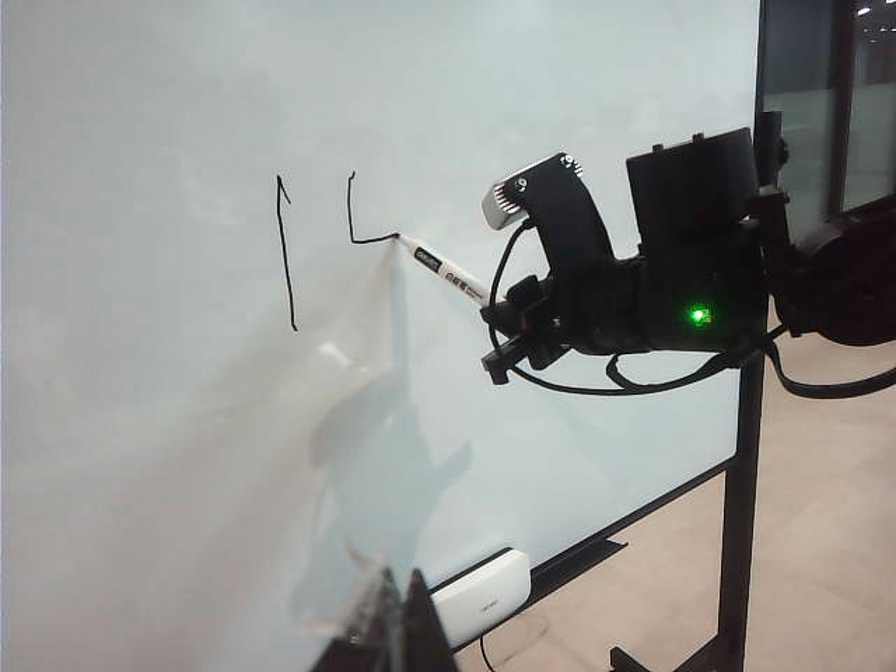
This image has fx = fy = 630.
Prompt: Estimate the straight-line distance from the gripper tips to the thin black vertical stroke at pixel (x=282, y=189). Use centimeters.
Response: around 42.8 centimeters

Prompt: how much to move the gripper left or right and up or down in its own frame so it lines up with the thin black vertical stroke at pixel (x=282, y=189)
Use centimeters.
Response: 12.8 centimeters left; 5.4 centimeters down

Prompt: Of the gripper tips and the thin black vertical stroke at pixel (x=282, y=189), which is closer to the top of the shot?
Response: the thin black vertical stroke at pixel (x=282, y=189)

